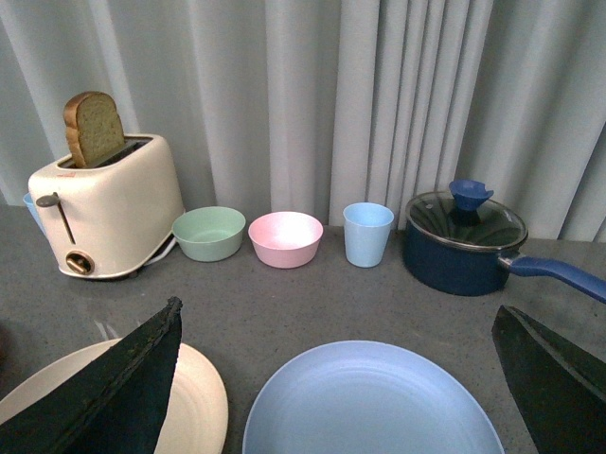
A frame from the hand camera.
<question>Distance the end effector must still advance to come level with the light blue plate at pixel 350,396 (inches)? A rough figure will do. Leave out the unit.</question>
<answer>7</answer>
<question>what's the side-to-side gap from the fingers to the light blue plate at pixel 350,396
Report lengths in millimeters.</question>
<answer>right by 41</answer>
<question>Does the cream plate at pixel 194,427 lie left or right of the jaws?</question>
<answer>left</answer>
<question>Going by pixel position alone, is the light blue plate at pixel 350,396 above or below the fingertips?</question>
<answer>below</answer>
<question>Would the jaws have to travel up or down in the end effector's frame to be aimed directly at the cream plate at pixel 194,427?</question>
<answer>down</answer>
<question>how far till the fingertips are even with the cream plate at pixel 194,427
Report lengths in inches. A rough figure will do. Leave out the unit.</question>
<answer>5</answer>
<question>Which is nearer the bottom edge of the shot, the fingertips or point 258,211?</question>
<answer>the fingertips</answer>
